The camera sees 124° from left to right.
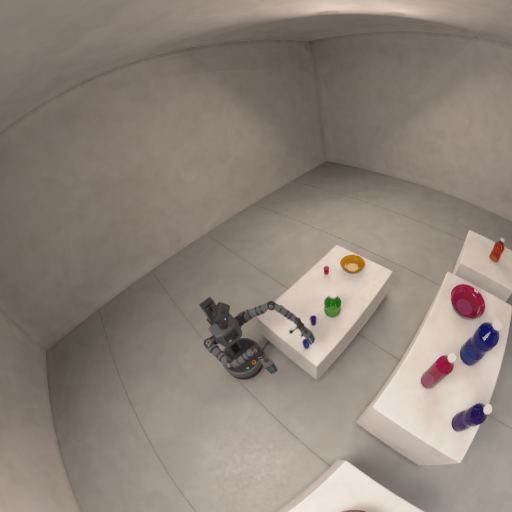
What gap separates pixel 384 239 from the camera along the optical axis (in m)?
3.456

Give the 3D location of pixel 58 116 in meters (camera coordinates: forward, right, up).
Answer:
(2.103, -2.794, 1.974)

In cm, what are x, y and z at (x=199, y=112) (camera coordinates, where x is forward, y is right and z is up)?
(353.9, -98.6, 250.5)

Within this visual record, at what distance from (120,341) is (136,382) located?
2.723ft

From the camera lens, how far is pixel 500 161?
8.400 feet

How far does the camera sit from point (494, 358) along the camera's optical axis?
106.4cm

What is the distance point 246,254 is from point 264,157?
92.72 inches

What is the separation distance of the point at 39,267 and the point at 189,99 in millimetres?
3749

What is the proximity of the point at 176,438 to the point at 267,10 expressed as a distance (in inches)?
197.80

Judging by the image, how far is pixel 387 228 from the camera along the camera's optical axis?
3.632 m

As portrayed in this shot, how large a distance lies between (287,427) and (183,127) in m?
4.440

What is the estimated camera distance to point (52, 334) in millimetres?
3132

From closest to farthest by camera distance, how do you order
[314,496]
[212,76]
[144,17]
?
[314,496] < [144,17] < [212,76]

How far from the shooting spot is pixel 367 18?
2.039m

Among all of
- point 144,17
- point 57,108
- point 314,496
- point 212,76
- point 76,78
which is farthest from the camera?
point 212,76

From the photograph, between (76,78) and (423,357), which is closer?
(423,357)

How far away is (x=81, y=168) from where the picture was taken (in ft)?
8.832

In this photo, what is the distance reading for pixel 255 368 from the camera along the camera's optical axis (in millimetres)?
2220

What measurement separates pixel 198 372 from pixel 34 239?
318.2 centimetres

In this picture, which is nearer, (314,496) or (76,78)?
(314,496)

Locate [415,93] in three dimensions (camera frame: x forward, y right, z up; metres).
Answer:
(3.264, 3.266, 3.327)

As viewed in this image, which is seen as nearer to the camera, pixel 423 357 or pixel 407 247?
pixel 423 357

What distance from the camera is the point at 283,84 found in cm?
430.8
